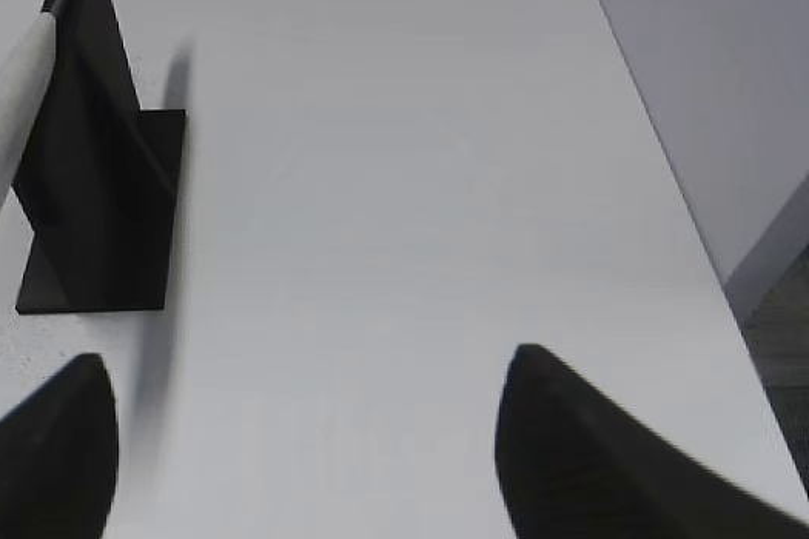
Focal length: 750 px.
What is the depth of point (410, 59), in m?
0.52
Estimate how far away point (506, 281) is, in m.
0.41
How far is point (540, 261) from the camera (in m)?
0.42
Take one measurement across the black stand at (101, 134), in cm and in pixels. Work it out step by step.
Real size ≈ 17.0 cm
Edges: (81, 311), (115, 20)
Apparent size = √((115 − 81)² + (311 − 20)²) = 293 px
